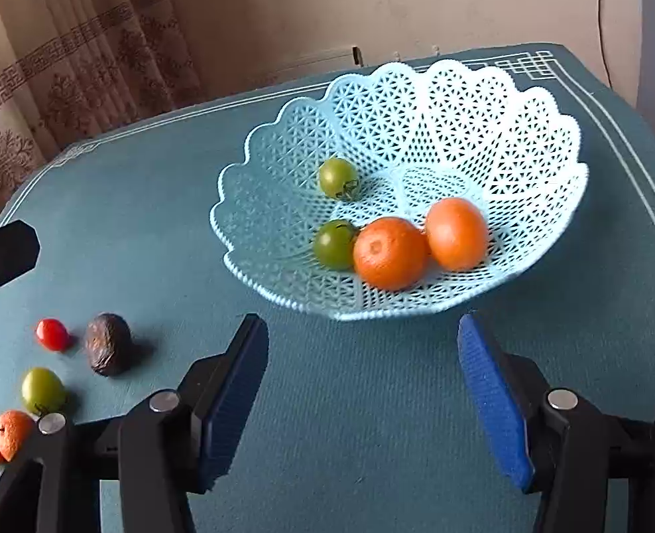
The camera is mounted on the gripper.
how far away is the surface at (x=470, y=104) from the camera in this shot
Give it in centimetres. Spell it out. Twenty-seven centimetres
How far back from the lens is the surface at (x=380, y=425) (centimetres)? Spell it out. Eighteen centimetres
If I drew a straight line from the surface at (x=157, y=261) to the surface at (x=633, y=285), how long would it be (centimetres)? Spell it out. Thirty-three centimetres
